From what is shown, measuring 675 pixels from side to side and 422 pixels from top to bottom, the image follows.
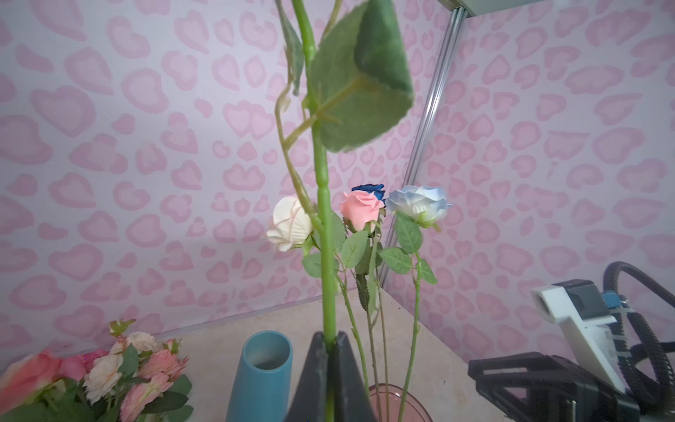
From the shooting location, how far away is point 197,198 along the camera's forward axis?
21.45 inches

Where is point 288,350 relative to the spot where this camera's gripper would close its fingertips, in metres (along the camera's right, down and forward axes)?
(-0.058, 0.142, 0.254)

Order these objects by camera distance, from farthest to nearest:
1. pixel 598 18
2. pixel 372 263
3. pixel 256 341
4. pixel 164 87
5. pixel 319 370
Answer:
pixel 598 18, pixel 164 87, pixel 256 341, pixel 372 263, pixel 319 370

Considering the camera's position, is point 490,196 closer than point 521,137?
No

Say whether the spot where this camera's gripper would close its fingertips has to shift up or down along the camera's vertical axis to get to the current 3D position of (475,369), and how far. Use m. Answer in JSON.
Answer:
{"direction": "down", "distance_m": 0.120}

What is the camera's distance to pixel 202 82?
48.5 centimetres

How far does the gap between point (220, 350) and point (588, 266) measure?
88.1 centimetres

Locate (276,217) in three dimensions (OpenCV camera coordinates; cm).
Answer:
(-6.6, 0.8, 29.7)

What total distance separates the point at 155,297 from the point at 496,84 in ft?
3.461

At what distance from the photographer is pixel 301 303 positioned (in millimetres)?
797

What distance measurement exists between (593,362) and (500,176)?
0.571 metres

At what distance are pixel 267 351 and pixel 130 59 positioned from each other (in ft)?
1.722

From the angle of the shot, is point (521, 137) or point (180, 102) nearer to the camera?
point (180, 102)

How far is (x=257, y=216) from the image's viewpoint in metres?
0.637

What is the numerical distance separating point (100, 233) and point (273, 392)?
44.9cm

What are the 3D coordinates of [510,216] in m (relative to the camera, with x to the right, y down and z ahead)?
(0.511, 0.016, 0.662)

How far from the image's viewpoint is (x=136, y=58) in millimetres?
422

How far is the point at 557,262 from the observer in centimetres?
58.5

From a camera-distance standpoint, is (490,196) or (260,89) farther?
(490,196)

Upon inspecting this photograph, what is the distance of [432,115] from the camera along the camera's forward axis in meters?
0.827

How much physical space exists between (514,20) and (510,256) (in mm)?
613

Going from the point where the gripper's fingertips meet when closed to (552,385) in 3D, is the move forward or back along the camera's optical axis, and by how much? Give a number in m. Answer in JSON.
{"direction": "forward", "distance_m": 0.117}

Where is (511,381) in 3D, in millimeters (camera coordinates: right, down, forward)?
(178, 156, 230)

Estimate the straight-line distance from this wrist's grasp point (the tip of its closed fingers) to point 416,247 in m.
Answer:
0.283

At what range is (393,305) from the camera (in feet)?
2.851

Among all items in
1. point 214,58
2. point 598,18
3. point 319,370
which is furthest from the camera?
point 598,18

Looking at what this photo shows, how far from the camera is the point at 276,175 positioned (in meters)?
0.634
